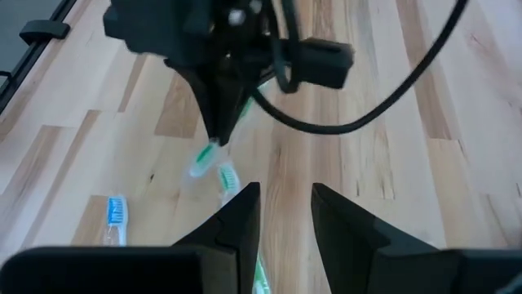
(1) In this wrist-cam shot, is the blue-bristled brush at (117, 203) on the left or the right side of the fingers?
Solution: left
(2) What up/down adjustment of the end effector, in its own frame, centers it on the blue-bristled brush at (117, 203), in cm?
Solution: down 8.0 centimetres
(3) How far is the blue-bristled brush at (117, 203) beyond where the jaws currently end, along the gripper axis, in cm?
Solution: 11.7 centimetres
